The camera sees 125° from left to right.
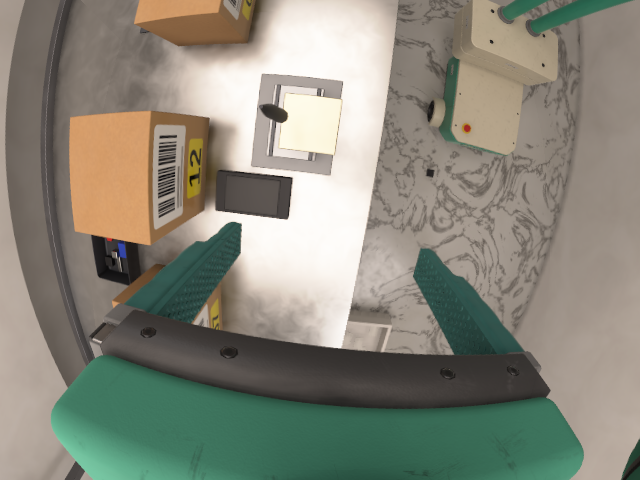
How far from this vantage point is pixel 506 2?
1.01 metres

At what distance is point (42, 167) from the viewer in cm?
54.1

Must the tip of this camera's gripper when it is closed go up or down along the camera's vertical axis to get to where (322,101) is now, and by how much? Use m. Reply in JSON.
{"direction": "up", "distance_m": 0.254}

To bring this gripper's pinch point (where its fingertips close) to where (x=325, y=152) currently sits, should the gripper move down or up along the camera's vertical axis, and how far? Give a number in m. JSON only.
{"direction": "up", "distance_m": 0.166}

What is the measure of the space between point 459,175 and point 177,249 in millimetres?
1339

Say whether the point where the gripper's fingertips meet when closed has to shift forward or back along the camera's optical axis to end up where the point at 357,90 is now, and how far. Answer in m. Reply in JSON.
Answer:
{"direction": "forward", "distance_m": 0.305}

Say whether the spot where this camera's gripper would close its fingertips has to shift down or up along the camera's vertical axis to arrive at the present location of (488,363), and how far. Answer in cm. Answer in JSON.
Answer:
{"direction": "down", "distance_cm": 3.0}

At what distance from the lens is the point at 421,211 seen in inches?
57.05

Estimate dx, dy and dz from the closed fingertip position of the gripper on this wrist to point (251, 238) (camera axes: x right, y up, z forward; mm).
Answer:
(-155, 11, 413)

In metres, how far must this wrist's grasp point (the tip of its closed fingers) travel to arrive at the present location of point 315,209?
0.39

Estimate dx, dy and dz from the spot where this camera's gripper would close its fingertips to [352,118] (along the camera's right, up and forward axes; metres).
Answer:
(0.056, 0.243, 0.324)

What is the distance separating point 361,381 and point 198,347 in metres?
0.04

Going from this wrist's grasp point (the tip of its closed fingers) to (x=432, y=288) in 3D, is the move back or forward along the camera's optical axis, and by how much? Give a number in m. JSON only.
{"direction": "back", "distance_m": 0.038}

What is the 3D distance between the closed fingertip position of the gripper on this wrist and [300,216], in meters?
0.40

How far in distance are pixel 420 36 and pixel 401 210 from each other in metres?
0.91

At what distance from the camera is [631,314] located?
2.520 feet

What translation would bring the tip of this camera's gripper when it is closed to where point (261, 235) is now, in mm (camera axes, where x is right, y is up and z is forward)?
(-132, 17, 410)

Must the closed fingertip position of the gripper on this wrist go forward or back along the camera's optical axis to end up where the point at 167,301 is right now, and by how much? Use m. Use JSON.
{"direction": "back", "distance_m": 0.107}

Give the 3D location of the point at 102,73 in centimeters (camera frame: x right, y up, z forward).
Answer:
(-52.9, 40.5, 49.3)

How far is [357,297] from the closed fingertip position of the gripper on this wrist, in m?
1.47
